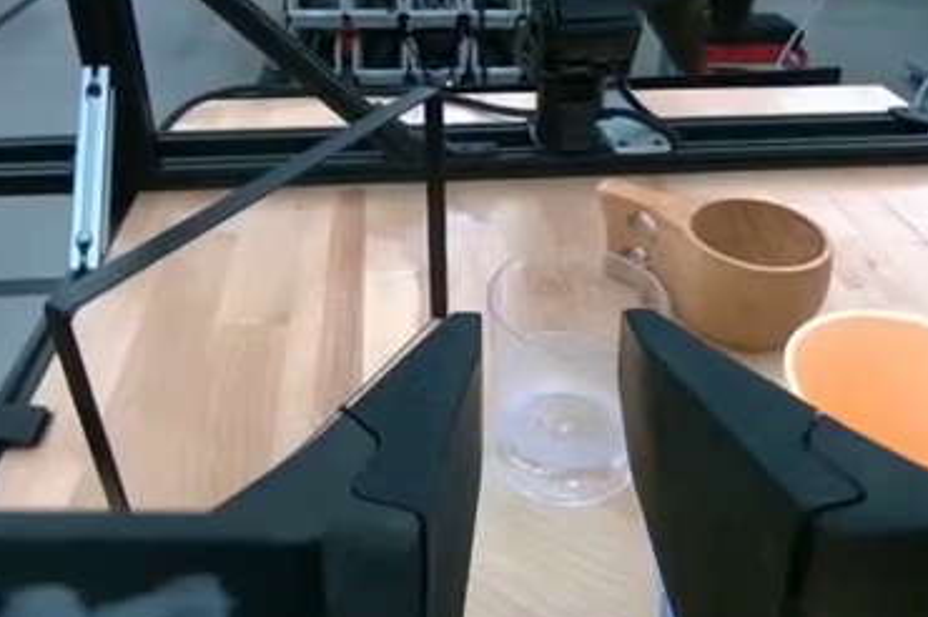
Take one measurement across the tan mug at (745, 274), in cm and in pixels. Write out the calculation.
Actual span ≈ 12.6 cm
Opposite edges: (626, 257), (829, 287)
Span in pixels = √((829 - 626)² + (287 - 257)²) = 205 px
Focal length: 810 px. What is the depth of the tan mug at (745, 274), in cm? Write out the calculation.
Depth = focal length · actual span / span in pixels = 810 · 12.6 / 205 = 49.8 cm
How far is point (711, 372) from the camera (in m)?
0.083
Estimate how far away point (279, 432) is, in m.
0.429
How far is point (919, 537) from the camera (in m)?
0.045
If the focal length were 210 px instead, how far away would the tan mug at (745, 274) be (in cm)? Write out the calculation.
Depth = focal length · actual span / span in pixels = 210 · 12.6 / 205 = 12.9 cm
